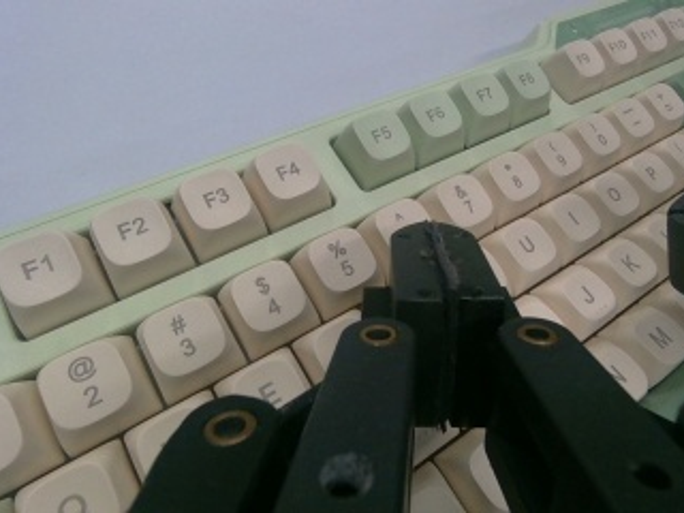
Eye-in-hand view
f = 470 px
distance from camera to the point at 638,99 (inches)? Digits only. 5.9
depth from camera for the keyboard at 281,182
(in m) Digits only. 0.115
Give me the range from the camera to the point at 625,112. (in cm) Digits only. 14.6
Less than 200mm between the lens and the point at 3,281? yes
